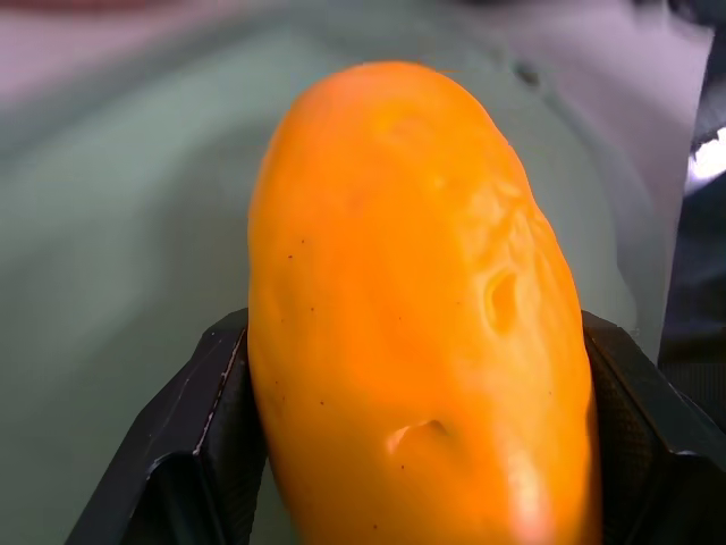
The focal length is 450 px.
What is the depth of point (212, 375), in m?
0.066
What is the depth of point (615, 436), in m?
0.064
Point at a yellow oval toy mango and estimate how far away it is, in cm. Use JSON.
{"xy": [421, 317], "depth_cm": 5.8}
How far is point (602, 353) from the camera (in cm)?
7.0
